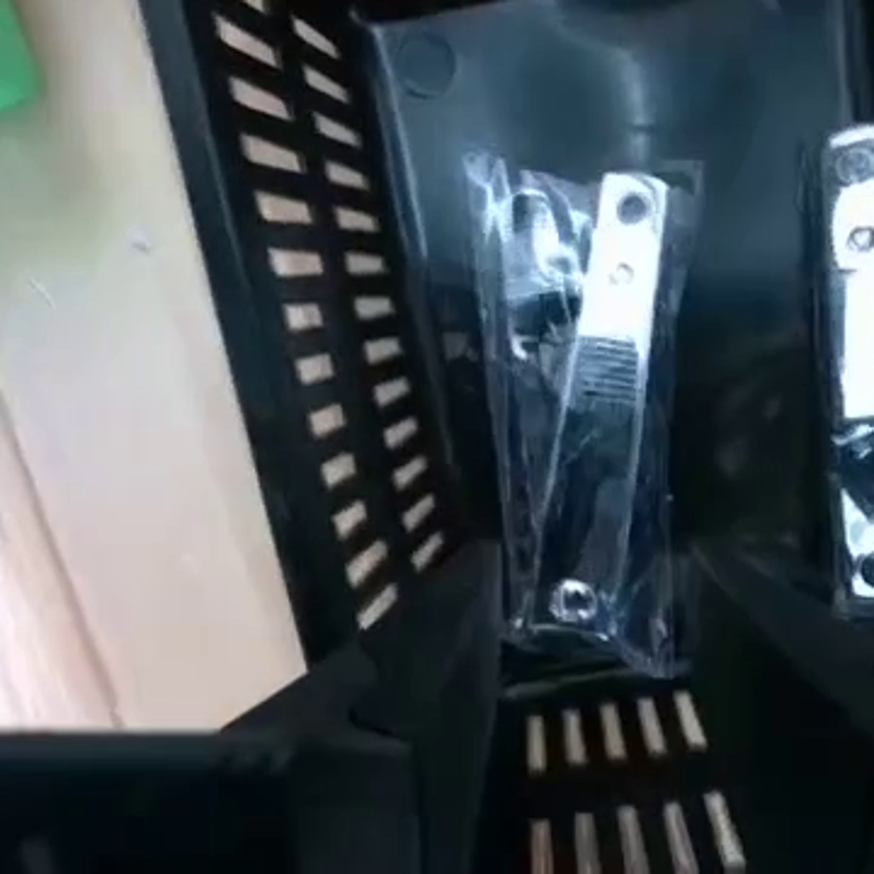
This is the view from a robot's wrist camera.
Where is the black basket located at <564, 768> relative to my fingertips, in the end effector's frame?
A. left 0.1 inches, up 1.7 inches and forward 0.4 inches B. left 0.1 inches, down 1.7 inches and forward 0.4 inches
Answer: B. left 0.1 inches, down 1.7 inches and forward 0.4 inches
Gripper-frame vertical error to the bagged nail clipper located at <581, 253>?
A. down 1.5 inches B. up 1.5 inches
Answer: B. up 1.5 inches
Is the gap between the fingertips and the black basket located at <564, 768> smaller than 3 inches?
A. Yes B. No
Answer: A. Yes
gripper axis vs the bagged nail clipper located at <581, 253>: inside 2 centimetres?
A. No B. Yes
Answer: A. No
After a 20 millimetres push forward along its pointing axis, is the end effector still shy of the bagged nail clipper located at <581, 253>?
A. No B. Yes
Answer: B. Yes
